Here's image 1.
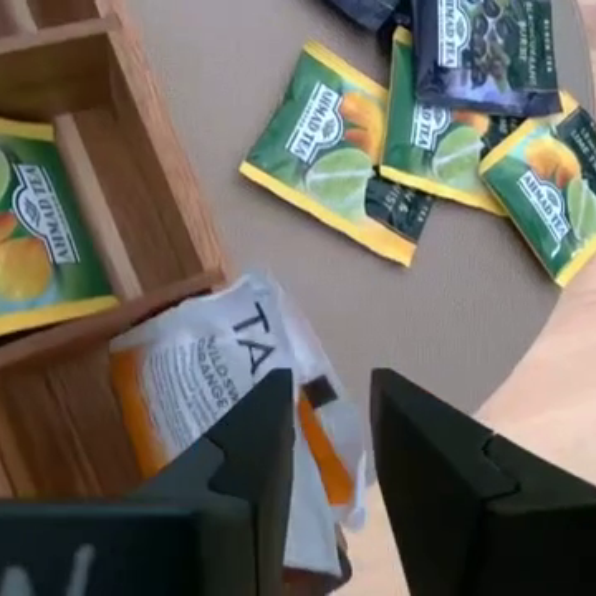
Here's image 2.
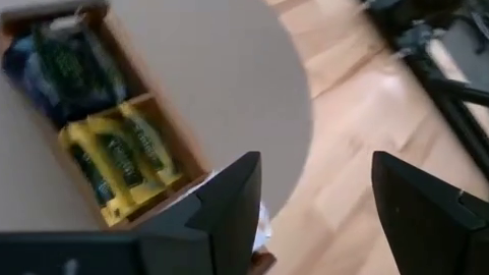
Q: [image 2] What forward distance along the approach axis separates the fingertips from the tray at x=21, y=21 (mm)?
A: around 124 millimetres
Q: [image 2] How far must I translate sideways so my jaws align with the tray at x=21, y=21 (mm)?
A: left: 186 millimetres
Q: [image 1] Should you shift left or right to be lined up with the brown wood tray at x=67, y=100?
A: left
